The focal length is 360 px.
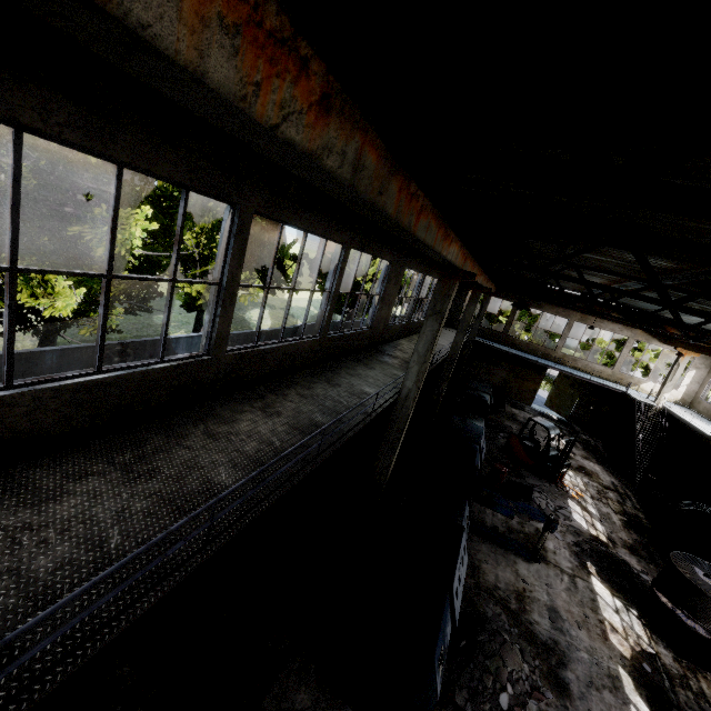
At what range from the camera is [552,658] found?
8.27m

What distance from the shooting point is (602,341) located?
49719 mm

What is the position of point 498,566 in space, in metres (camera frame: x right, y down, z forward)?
(4.27, 6.30, 10.64)

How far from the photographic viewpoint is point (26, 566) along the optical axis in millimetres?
3094

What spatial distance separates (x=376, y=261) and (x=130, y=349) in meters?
21.6

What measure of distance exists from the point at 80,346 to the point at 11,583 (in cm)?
761

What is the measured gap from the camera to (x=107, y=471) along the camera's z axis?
14.3 ft

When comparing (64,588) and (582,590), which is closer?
(64,588)

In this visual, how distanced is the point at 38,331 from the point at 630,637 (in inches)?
712

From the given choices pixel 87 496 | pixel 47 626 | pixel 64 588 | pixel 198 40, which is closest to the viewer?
pixel 198 40

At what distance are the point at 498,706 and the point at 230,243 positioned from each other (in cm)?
995

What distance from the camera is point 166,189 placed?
1080 cm

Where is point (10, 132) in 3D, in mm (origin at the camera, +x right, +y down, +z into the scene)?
(-3085, -1992, 3180)

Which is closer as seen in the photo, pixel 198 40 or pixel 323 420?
pixel 198 40

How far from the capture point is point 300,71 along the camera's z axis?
177 centimetres

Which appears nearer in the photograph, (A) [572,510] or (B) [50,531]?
(B) [50,531]

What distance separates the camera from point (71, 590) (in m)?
3.01

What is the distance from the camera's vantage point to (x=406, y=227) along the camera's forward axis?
13.1 feet

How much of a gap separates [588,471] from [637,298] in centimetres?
1526

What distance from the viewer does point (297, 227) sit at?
734 centimetres

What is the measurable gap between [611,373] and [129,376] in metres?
31.2

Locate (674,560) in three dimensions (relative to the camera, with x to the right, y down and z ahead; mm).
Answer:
(9300, 5968, 10352)

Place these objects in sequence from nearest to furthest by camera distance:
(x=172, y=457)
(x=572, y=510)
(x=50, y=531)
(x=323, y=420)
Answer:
1. (x=50, y=531)
2. (x=172, y=457)
3. (x=323, y=420)
4. (x=572, y=510)
